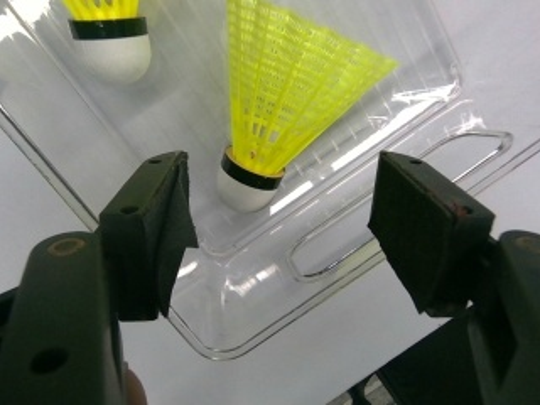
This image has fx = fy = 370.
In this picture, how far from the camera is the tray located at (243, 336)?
19.3cm or so.
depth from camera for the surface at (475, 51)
Approximately 17.7cm.
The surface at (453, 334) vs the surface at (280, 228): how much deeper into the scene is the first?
Around 12.3cm, I think.
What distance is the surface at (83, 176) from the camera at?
16.0cm, roughly.
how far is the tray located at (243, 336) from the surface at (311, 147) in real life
Best guess: 10.5cm.
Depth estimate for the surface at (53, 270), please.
Maybe 6.5cm.
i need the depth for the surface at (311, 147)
17.4cm or so.
